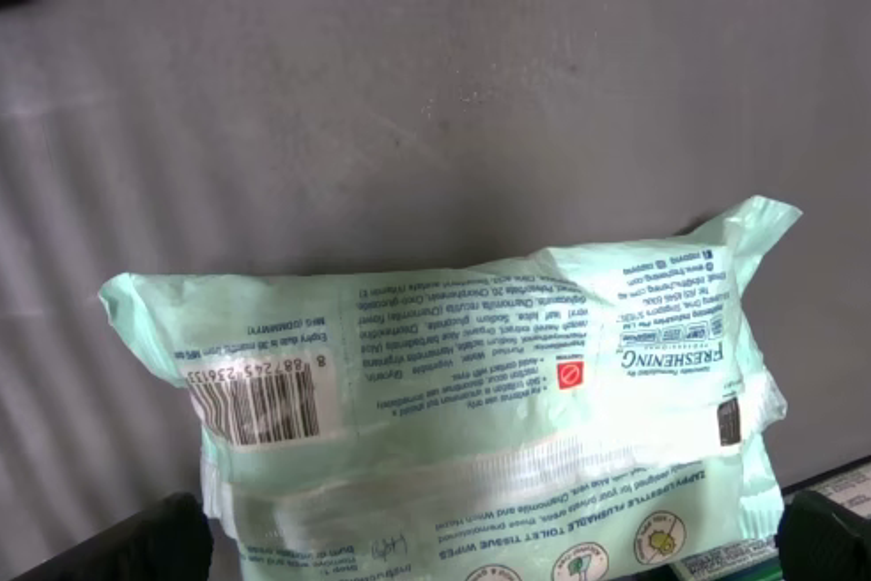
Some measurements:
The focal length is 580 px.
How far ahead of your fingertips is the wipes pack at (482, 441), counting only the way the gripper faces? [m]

0.013 m

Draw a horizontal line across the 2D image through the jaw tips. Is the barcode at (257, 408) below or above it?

above

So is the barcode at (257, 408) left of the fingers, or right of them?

left

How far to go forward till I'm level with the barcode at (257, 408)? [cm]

0.8 cm

